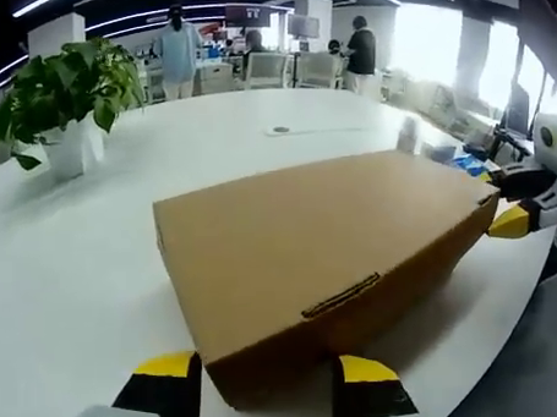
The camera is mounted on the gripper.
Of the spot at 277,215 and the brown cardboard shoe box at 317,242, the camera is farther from the spot at 277,215.
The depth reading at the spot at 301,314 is 3.4 in.
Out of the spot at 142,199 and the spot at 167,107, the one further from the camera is the spot at 167,107.
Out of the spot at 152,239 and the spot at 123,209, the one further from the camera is the spot at 123,209.
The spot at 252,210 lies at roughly 6.0 in from the camera.
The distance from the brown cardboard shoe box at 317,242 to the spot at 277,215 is 1.3 in.
